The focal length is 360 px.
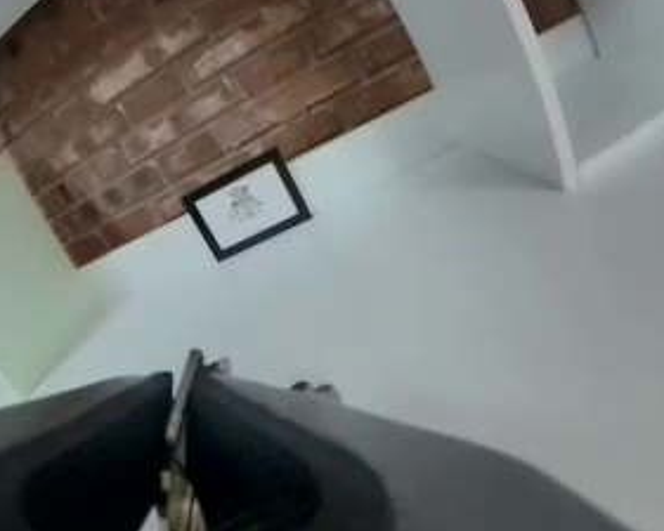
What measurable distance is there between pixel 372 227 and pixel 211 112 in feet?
1.04

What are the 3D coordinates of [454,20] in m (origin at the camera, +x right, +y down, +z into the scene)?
(0.135, -0.223, 0.310)

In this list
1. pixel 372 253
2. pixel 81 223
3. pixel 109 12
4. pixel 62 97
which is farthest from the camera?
pixel 81 223

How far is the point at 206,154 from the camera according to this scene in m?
0.54

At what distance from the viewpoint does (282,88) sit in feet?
1.67

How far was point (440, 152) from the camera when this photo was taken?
0.50 meters

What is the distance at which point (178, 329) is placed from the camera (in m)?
0.38

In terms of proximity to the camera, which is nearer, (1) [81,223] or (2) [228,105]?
(2) [228,105]

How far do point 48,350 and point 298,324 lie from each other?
1.244 feet

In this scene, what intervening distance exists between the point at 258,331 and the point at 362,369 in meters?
0.12

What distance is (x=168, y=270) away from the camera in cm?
53.4

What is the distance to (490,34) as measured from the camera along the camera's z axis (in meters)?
0.28

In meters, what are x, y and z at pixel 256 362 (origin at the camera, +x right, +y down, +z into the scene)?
(-0.058, 0.080, 0.289)

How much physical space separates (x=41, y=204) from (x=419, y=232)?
2.174 ft

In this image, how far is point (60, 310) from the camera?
0.45 meters

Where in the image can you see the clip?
(176, 503)

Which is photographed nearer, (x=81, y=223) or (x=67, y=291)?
(x=67, y=291)

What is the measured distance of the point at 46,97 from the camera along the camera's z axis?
43.8 cm
